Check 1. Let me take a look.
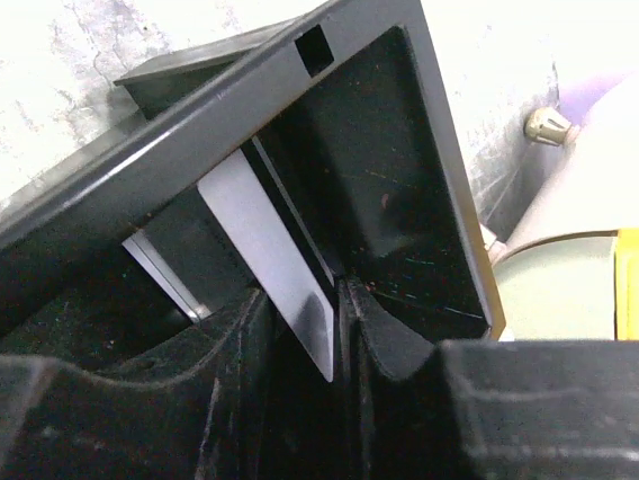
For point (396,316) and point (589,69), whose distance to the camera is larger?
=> point (589,69)
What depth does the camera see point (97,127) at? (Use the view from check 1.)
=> 4.9 inches
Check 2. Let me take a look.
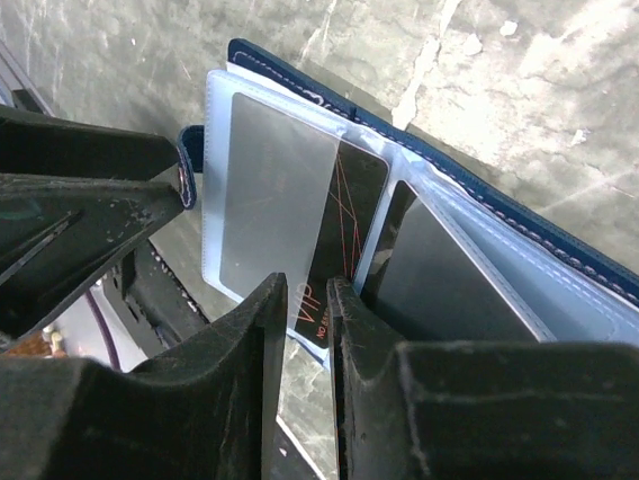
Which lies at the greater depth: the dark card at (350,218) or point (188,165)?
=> point (188,165)
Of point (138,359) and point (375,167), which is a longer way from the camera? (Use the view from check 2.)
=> point (138,359)
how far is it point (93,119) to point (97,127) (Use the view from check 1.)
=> 0.1 inches
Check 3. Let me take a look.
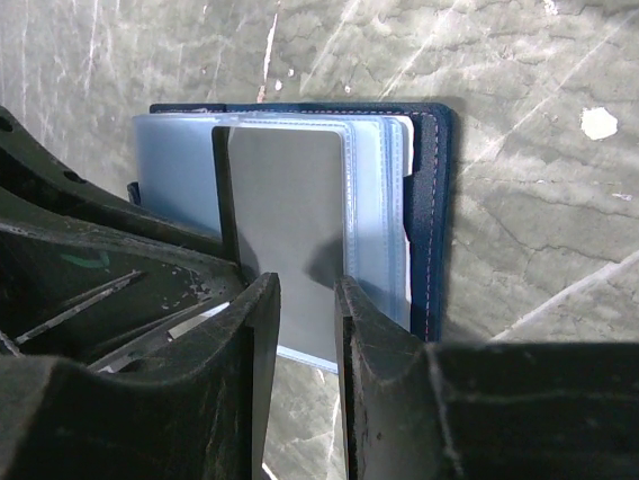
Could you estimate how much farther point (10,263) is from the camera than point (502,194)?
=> 1.7 inches
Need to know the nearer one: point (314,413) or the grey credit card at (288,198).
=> the grey credit card at (288,198)
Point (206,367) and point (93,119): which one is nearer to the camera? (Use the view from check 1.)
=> point (206,367)
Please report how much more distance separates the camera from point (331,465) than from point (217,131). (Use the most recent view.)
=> 1.6 inches
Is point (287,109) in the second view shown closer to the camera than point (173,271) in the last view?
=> yes
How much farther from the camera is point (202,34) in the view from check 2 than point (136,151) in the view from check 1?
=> 4.1 inches
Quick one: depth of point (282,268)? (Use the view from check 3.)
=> 6.6 inches
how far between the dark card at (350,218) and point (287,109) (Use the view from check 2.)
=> 1.5 inches
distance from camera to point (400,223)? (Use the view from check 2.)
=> 4.7 inches
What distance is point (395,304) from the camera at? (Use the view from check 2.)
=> 5.1 inches
